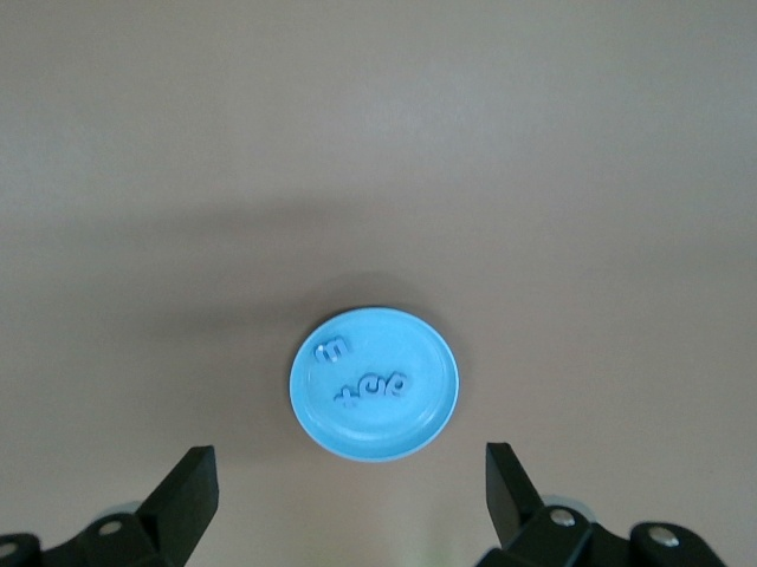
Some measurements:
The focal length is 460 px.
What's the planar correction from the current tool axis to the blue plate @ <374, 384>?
0.006 metres right, 0.104 metres down
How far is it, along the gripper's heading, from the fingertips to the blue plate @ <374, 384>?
~0.378 metres
